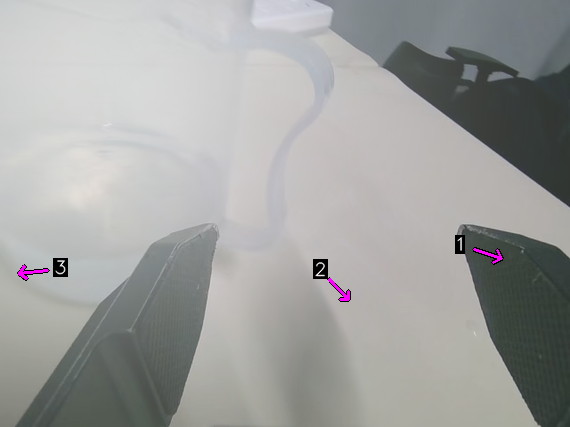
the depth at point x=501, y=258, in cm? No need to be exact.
About 8 centimetres

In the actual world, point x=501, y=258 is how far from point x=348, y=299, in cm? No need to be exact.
About 8 centimetres

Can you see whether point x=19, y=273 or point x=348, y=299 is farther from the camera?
Point x=348, y=299

